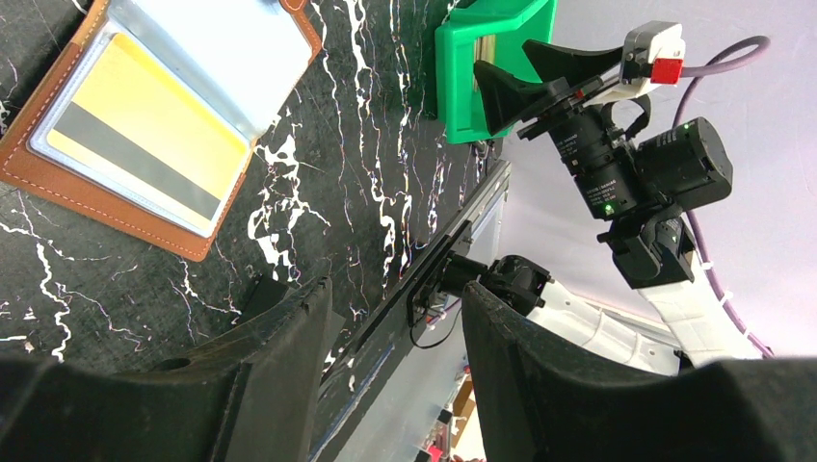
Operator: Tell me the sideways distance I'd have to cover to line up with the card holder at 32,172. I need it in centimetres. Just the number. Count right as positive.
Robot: -13.9
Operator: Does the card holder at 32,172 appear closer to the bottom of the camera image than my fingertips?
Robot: no
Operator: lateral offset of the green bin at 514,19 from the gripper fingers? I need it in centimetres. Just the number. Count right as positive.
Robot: +10.7
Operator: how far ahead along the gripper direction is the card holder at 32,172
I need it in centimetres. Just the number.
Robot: 3.7
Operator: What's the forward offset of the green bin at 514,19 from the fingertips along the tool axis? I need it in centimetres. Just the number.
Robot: 31.2
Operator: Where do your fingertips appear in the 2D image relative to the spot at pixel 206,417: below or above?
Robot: above
